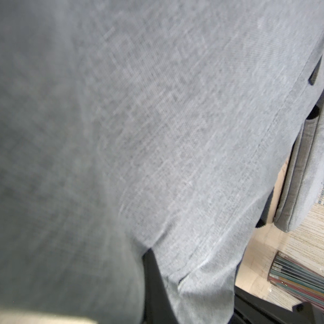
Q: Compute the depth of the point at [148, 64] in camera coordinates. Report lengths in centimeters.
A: Around 6cm
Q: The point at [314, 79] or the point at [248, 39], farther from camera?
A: The point at [314, 79]
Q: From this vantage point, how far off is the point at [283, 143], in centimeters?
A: Around 17cm
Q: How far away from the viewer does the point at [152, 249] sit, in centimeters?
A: Around 9cm
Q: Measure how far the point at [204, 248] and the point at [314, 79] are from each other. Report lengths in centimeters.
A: Around 19cm
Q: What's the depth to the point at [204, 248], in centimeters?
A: Around 13cm
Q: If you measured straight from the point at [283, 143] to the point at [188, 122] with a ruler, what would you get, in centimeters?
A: Around 14cm
